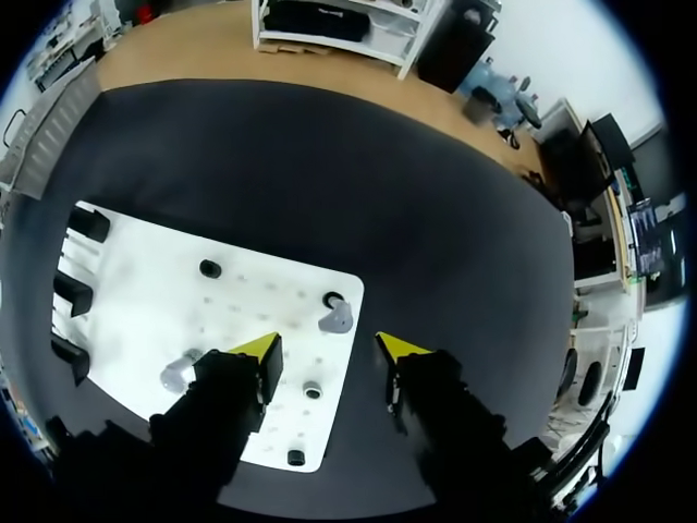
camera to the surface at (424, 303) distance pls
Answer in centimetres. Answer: about 16 centimetres
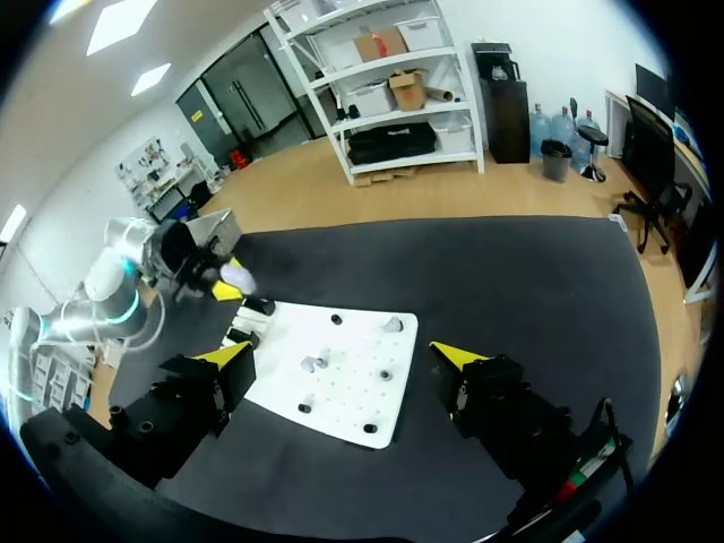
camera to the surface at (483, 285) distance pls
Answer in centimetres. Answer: about 26 centimetres
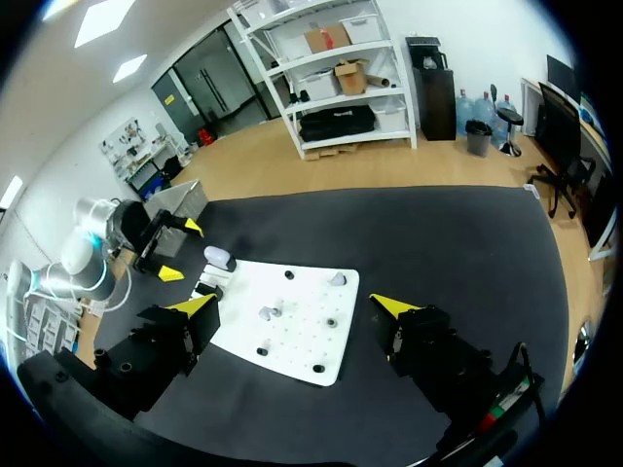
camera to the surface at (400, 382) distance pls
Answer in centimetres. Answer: about 16 centimetres
